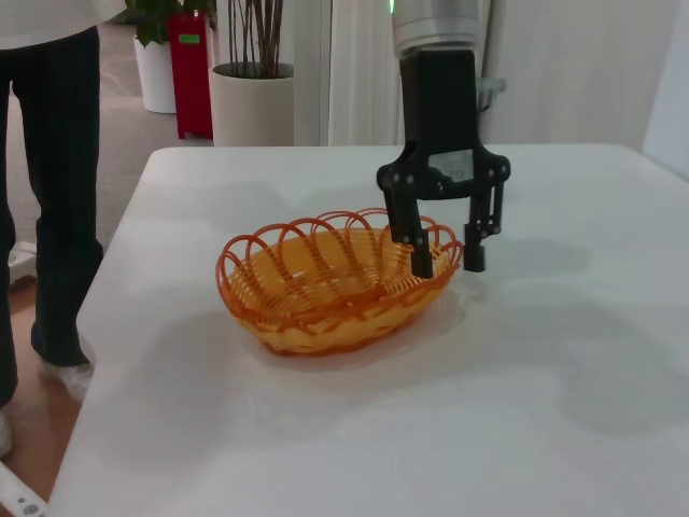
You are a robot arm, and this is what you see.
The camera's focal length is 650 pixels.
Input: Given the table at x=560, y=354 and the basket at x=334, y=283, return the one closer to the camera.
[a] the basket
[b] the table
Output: [b]
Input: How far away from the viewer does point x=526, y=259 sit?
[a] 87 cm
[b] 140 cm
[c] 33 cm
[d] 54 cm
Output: [d]
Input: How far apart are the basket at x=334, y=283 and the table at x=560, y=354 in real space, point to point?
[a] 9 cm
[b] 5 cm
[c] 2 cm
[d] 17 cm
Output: [d]
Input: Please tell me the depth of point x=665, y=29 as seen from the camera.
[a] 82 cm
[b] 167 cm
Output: [a]
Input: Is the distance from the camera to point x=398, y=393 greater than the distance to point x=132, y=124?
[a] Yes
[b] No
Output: [b]
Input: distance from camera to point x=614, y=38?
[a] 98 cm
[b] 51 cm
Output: [a]
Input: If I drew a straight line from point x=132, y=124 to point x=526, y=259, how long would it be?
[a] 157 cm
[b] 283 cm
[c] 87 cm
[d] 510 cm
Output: [b]
